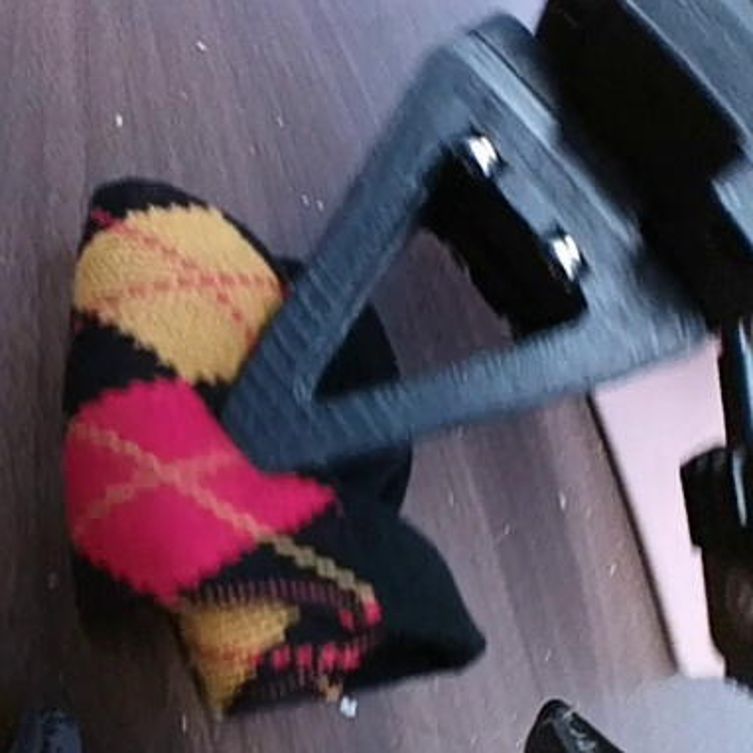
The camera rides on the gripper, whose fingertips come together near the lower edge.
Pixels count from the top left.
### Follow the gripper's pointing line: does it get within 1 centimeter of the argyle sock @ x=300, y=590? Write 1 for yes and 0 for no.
0

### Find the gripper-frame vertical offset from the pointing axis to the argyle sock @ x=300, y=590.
up by 2.2 cm

